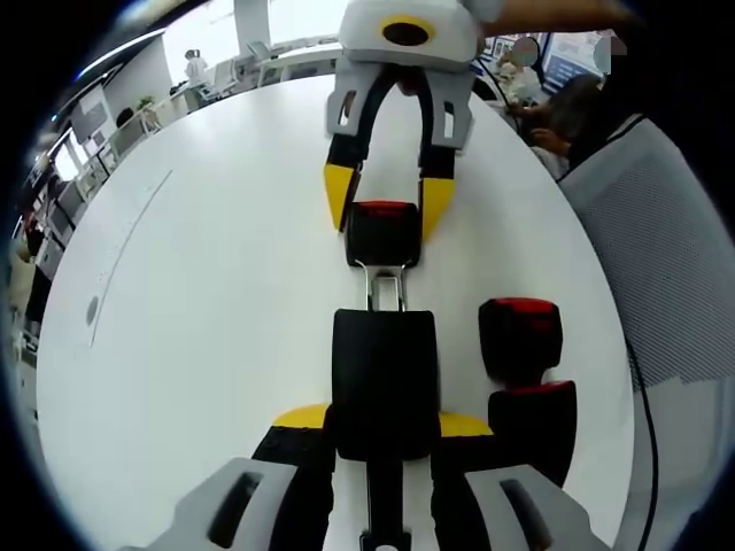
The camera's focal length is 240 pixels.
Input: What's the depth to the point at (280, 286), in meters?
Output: 0.155
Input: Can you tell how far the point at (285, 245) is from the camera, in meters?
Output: 0.169
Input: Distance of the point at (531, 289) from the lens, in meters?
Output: 0.161
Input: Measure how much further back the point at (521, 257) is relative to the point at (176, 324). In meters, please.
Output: 0.035
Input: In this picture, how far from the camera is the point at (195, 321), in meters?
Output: 0.140
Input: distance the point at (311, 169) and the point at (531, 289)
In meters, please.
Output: 0.223
